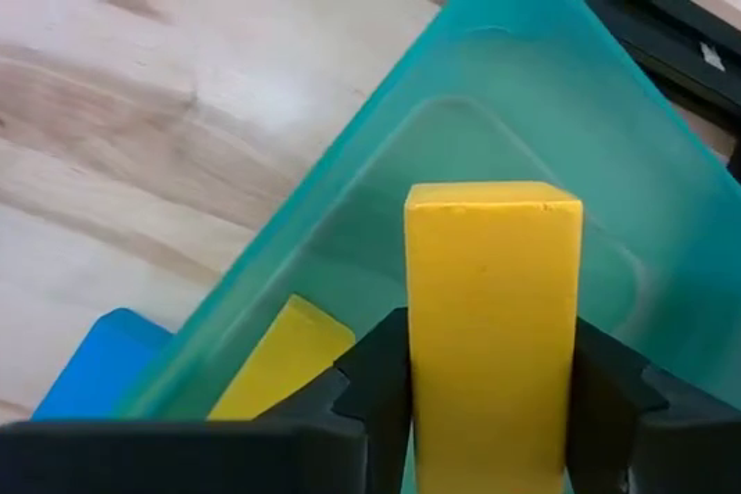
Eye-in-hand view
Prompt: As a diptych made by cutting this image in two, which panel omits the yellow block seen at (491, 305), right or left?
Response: left

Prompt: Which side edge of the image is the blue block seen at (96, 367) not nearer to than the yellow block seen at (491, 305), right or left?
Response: right

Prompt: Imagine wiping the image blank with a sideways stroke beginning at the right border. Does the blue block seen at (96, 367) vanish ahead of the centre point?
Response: no

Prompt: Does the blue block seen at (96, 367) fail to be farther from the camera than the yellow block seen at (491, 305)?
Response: no

